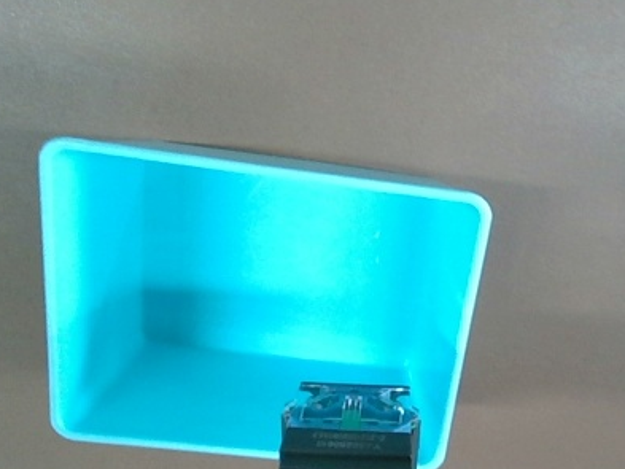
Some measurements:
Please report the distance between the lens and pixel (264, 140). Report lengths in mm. roughly 274 mm
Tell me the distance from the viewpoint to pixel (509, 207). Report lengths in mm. roughly 271 mm
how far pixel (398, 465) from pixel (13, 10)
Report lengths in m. roughly 0.235 m
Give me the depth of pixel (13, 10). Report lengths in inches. roughly 10.6 in
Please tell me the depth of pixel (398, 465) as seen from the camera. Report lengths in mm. roughly 148 mm
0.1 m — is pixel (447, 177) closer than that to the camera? no
